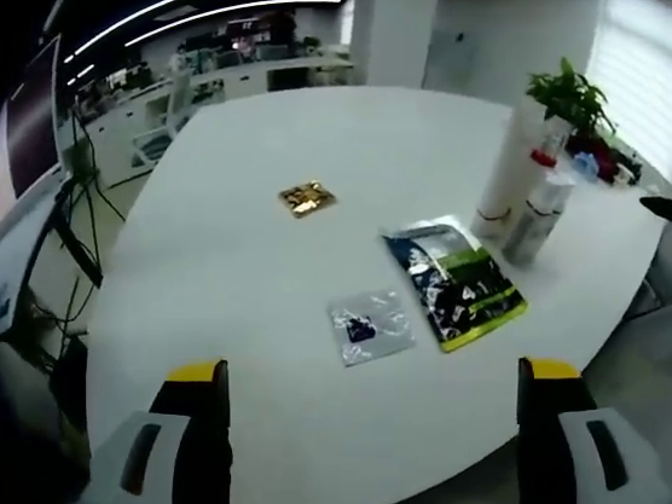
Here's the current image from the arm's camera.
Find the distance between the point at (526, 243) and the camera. 233mm
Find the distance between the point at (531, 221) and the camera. 215mm
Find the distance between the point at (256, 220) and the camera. 319mm
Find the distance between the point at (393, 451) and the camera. 143mm
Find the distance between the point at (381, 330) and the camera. 215mm
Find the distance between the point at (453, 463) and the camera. 129mm
